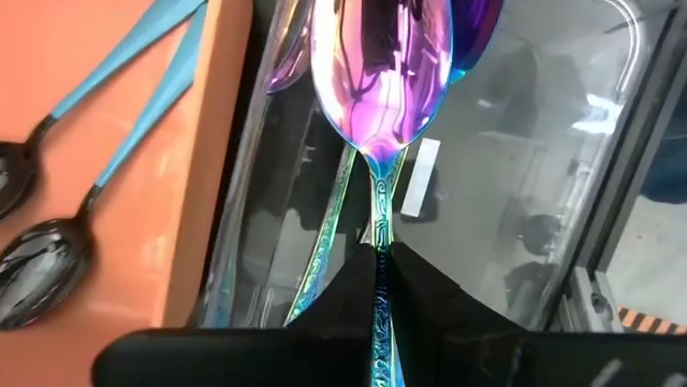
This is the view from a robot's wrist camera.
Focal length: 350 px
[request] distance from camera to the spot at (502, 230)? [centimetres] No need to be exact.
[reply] 18 centimetres.
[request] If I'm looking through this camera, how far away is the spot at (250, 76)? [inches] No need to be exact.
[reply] 6 inches.
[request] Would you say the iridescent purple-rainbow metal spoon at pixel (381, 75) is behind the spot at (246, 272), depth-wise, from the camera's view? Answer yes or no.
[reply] No.
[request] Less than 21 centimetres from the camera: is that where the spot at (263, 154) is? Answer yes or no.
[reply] Yes.
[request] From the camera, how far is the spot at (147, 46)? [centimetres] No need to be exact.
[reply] 15 centimetres.
